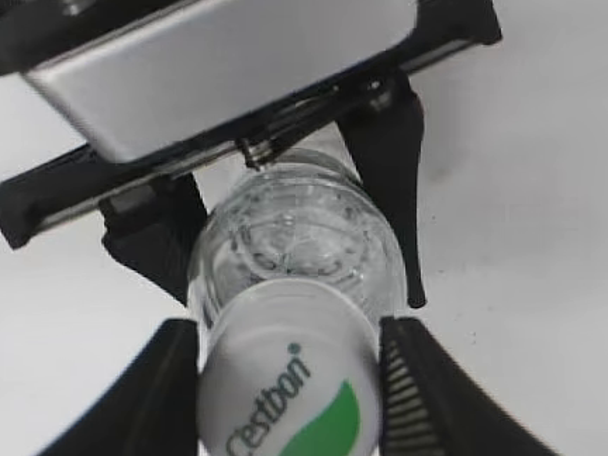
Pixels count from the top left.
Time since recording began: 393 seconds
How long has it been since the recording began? It has been 393 seconds since the recording began.
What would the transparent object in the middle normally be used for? It is normally used for holding drinking water.
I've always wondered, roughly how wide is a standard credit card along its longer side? A standard credit card is about 8.6 centimetres along its longer side.
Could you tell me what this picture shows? A clear plastic bottle with a white Cestbon cap is seen from the cap end, with black gripper fingers around the cap and another black and silver gripper by the bottle's body, over a pale surface.
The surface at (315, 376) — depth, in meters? 0.106
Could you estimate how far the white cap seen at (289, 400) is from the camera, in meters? 0.107
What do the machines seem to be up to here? They seem to be gripping a bottle together, perhaps to twist off its cap or pass it over.
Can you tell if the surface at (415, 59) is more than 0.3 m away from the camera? No.
